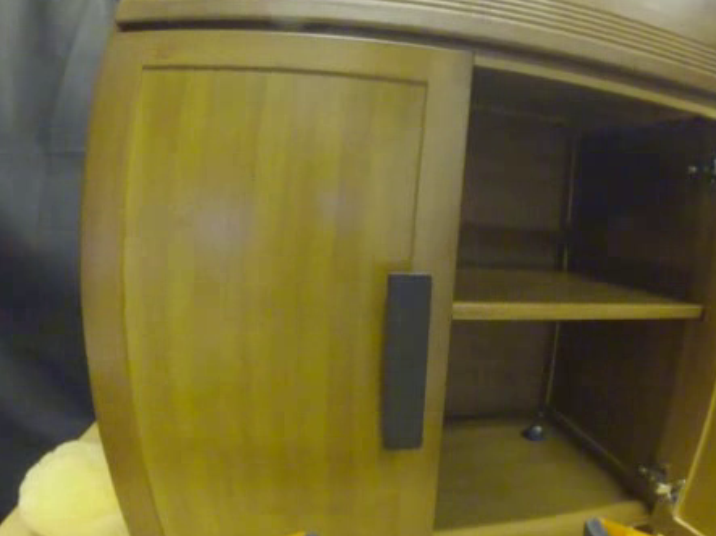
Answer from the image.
<question>Camera distance of point x=427, y=473 in meters?</question>
<answer>Approx. 0.433 metres.</answer>
<question>Order point x=687, y=435 and point x=708, y=29 by distance to the camera: which is closest?</question>
<answer>Point x=708, y=29.</answer>
<question>What's the camera's distance to point x=553, y=284 in meters?</question>
<answer>Approx. 0.584 metres.</answer>
<question>How far off is point x=514, y=309 from whoever took this picture in meters?</question>
<answer>Approx. 0.435 metres.</answer>
<question>What's the range from the camera to point x=130, y=5 in meters?</question>
<answer>Approx. 0.338 metres.</answer>
<question>What depth does the camera see point x=189, y=365 at in meters?</question>
<answer>Approx. 0.391 metres.</answer>
